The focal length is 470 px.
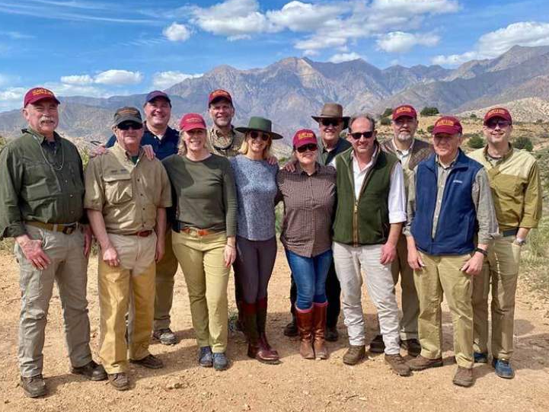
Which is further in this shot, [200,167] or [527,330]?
[527,330]

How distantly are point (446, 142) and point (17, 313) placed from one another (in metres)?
5.41

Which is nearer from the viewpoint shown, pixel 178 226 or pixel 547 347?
pixel 178 226

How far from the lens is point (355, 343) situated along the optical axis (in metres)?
4.68

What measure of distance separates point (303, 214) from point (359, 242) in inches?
23.0

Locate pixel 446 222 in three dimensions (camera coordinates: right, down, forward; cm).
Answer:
(151, 15, 407)

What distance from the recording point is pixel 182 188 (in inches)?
166

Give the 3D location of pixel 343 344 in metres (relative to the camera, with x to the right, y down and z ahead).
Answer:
(0.76, 1.53, 5.16)

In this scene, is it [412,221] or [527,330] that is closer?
[412,221]

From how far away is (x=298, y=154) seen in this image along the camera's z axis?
4358mm

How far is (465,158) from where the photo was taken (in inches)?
160

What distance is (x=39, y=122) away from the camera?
3.70 metres

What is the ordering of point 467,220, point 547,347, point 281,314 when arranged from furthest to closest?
1. point 281,314
2. point 547,347
3. point 467,220

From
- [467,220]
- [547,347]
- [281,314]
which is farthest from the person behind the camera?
[281,314]

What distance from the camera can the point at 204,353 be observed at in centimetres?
457

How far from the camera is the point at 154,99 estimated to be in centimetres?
477

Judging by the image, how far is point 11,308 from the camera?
19.8 feet

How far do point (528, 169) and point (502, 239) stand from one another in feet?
2.19

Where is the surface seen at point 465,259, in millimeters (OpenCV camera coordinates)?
(1682, 469, 4091)

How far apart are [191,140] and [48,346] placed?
2.64m

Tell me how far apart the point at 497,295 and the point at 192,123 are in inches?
129

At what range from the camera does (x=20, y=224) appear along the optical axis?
3.58 m

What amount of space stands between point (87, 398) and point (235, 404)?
1.22m
